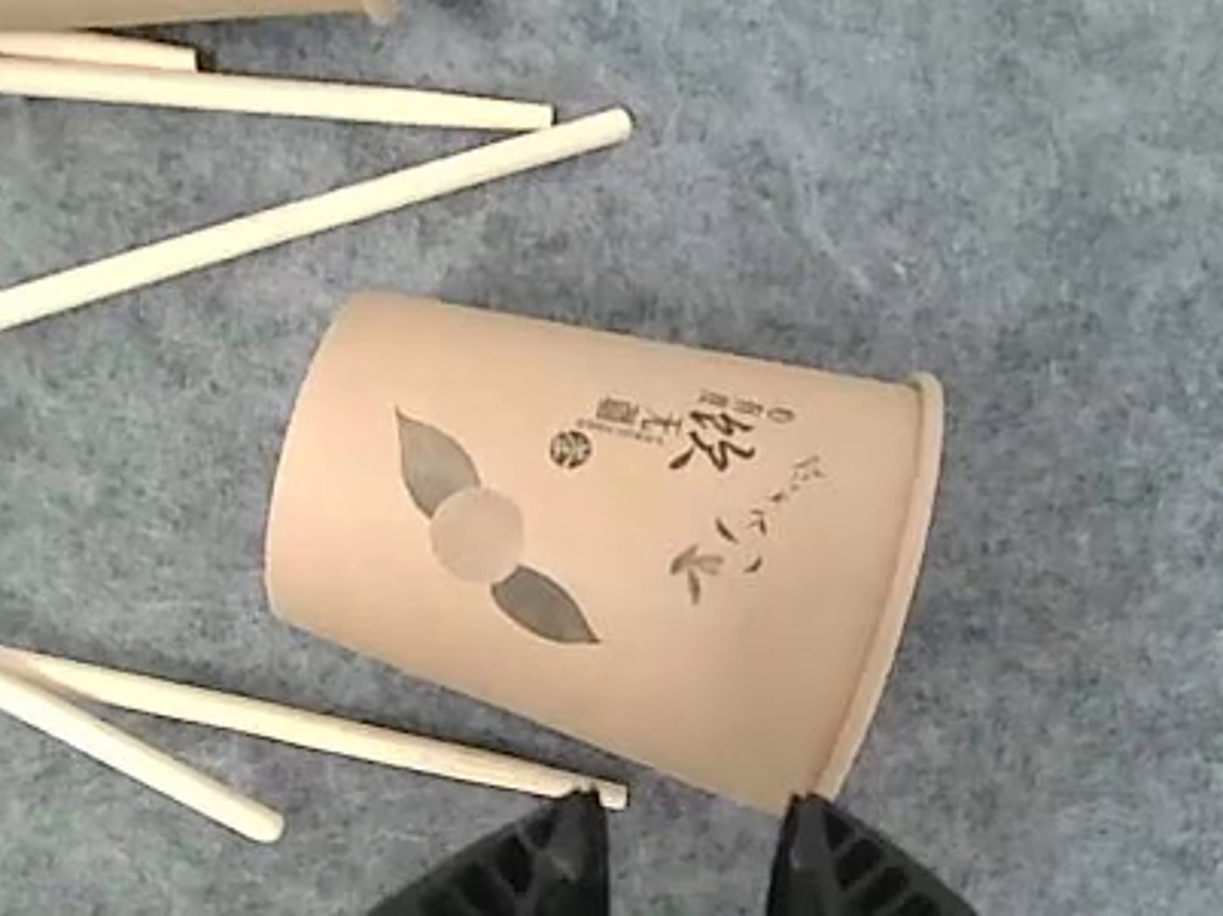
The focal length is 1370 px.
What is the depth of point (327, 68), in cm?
23.6
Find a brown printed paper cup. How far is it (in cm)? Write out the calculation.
Location: (640, 546)
Endpoints: (276, 498), (906, 603)
Span in pixels = √((906 - 276)² + (603 - 498)²) = 639 px
Physical span ≈ 8.9 cm
Distance from the camera = focal length · physical span / span in pixels = 1370 · 8.9 / 639 = 19.1 cm
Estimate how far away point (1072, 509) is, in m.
0.259
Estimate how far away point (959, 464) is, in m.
0.256
